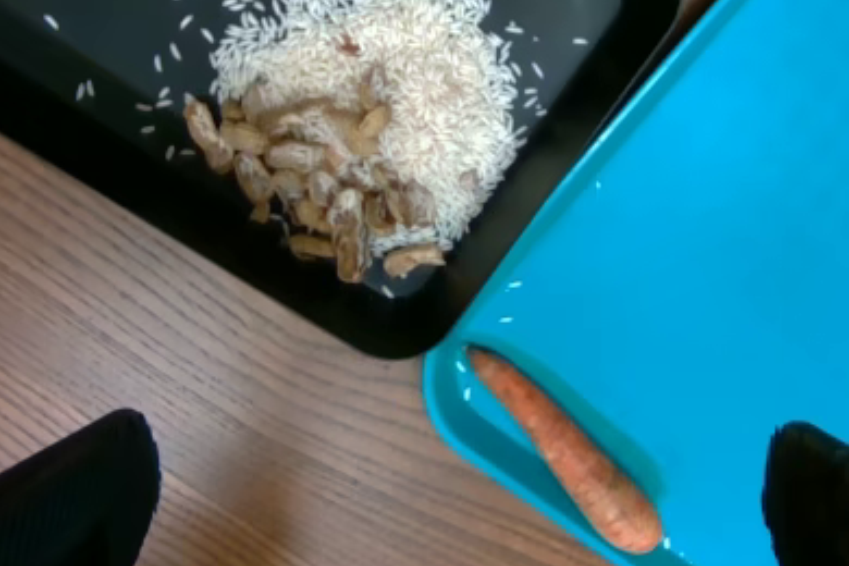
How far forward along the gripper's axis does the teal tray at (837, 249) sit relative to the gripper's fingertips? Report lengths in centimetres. 20.2
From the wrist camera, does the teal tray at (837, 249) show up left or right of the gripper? right
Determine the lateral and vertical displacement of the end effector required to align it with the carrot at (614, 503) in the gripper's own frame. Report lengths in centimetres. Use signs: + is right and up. [+6.6, -18.1]
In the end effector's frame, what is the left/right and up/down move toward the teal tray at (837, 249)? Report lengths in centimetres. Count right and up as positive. [+16.7, -8.6]
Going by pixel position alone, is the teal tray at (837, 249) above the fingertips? yes
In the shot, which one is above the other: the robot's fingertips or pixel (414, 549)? the robot's fingertips
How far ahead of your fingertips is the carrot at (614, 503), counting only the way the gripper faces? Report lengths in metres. 0.146
